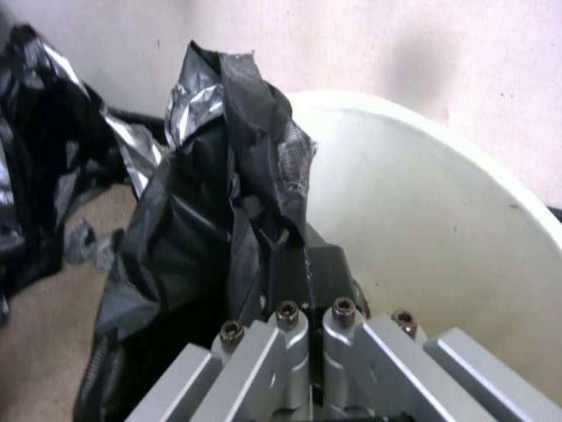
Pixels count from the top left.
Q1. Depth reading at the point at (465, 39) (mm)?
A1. 383 mm

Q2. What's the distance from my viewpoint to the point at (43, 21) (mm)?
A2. 493 mm

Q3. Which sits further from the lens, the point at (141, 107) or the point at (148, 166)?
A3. The point at (141, 107)

